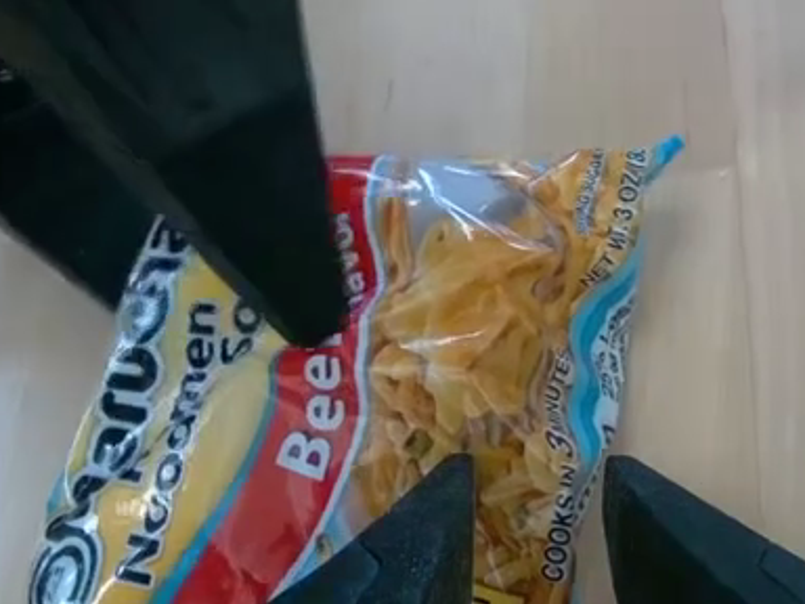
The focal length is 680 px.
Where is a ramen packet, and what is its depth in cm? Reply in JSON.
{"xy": [254, 443], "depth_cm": 10.9}
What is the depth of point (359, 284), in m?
0.11
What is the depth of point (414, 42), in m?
0.15
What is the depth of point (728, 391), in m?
0.12
